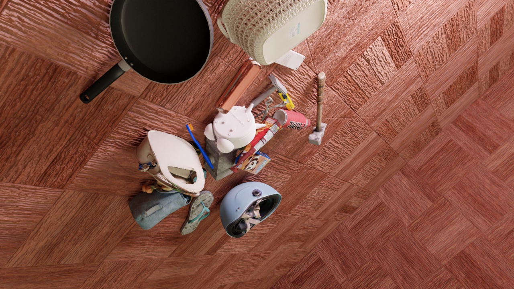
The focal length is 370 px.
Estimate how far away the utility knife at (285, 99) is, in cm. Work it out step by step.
Edge pixels: (278, 91), (290, 110)
Physical size parallel to the image plane ≈ 7.8 cm
Size in pixels = √((290 − 278)² + (110 − 91)²) = 22 px
Depth = focal length × physical size / size in pixels = 370 × 7.8 / 22 = 131.2 cm
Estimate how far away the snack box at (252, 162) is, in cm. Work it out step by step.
Edge pixels: (237, 168), (270, 158)
Physical size parallel to the image plane ≈ 13.0 cm
Size in pixels = √((270 − 237)² + (168 − 158)²) = 34 px
Depth = focal length × physical size / size in pixels = 370 × 13.0 / 34 = 141.5 cm
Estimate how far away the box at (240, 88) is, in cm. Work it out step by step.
Edge pixels: (256, 61), (219, 112)
Physical size parallel to the image plane ≈ 17.9 cm
Size in pixels = √((256 − 219)² + (112 − 61)²) = 63 px
Depth = focal length × physical size / size in pixels = 370 × 17.9 / 63 = 105.1 cm
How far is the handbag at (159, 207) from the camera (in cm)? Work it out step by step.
Edge pixels: (141, 227), (189, 196)
Physical size parallel to the image plane ≈ 18.3 cm
Size in pixels = √((189 − 141)² + (227 − 196)²) = 57 px
Depth = focal length × physical size / size in pixels = 370 × 18.3 / 57 = 118.8 cm
